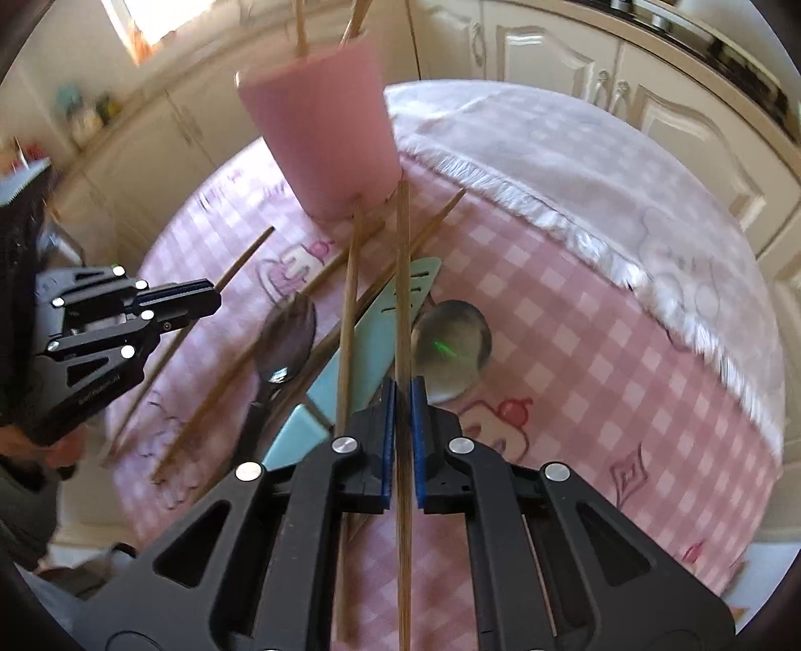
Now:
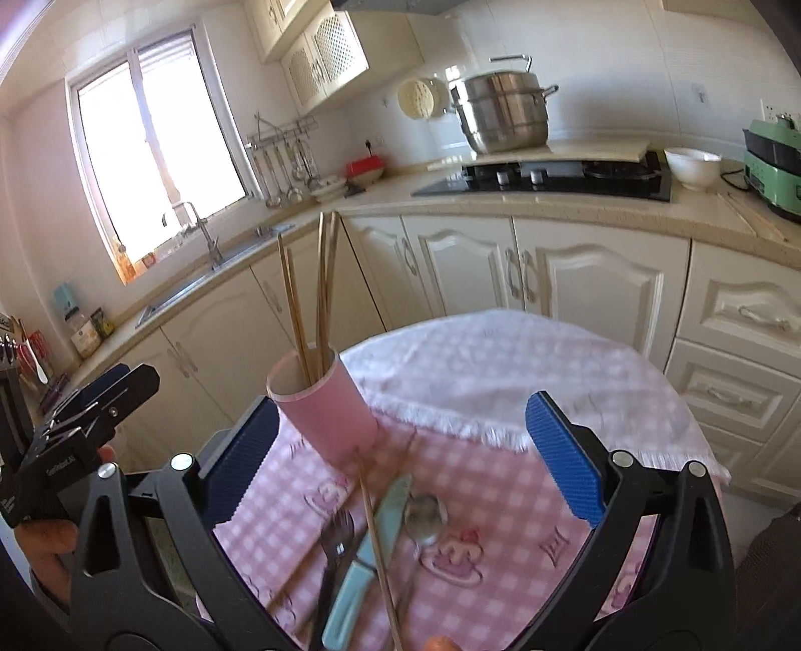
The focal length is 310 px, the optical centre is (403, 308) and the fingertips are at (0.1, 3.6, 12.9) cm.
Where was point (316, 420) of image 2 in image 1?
[303, 134]
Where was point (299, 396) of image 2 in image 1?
[279, 72]
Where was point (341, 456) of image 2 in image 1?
[330, 207]
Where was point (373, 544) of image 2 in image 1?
[340, 376]
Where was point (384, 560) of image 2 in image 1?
[351, 414]
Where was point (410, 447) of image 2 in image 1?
[447, 215]
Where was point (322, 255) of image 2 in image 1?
out of view
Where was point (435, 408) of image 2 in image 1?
[500, 171]
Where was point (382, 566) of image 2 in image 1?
[344, 424]
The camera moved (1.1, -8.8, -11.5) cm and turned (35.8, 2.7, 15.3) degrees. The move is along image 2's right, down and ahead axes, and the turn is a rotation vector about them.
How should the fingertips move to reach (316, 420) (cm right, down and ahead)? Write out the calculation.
Same point in image 1: (303, 134)
Lens distortion: too large to triangulate
Depth ≈ 27.0 cm
Right of the camera ≈ -8.2 cm
Down from the camera ≈ 10.6 cm
Offset = (right, down, depth) − fingertips = (-8.2, 10.6, 27.0) − (0.1, 3.6, 12.9) = (-8.3, 7.0, 14.1) cm
Would the fingertips close on that exact spot? no
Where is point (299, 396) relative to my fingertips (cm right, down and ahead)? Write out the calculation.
Same point in image 1: (279, 72)
Lens distortion: too large to triangulate
Depth ≈ 25.3 cm
Right of the camera ≈ -9.1 cm
Down from the camera ≈ 7.7 cm
Offset = (right, down, depth) − fingertips = (-9.1, 7.7, 25.3) − (0.1, 3.6, 12.9) = (-9.2, 4.1, 12.4) cm
Would the fingertips close on that exact spot? no
